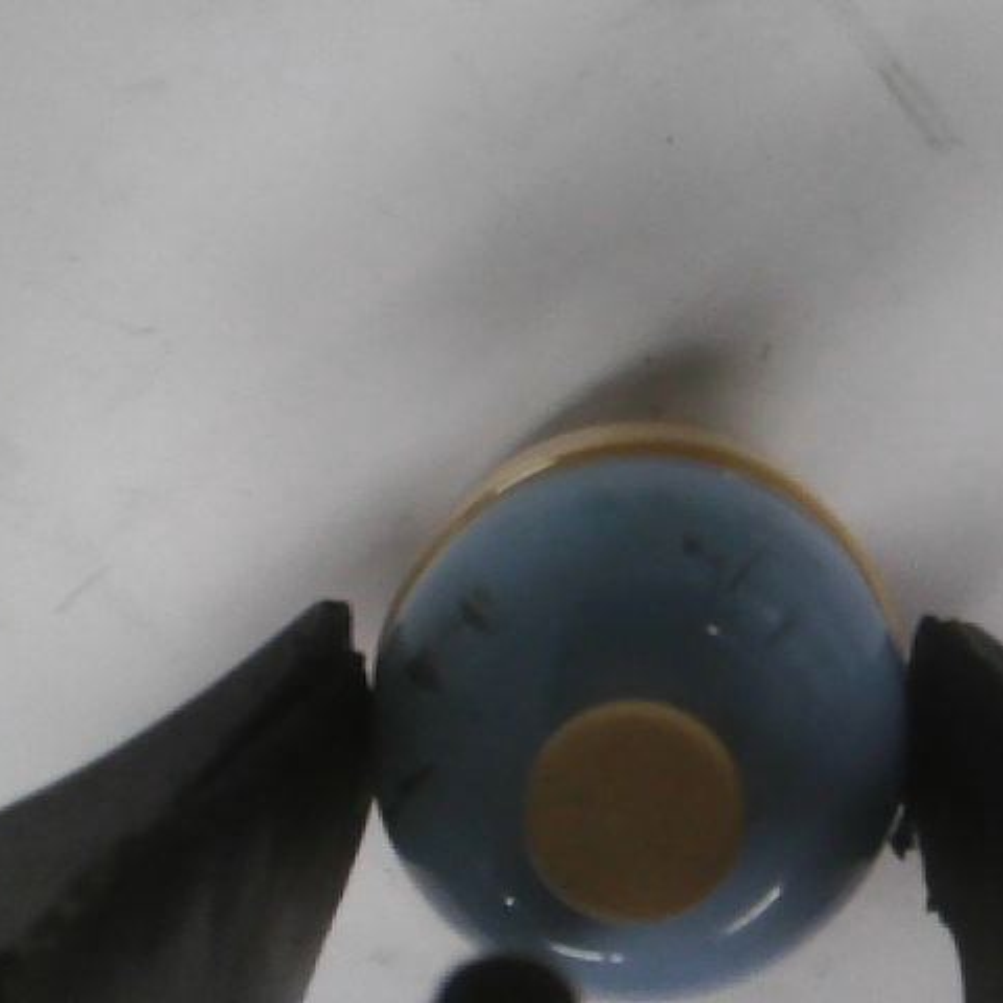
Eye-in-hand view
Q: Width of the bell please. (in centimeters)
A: 5.5cm
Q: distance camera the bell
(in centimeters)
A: 9.1cm
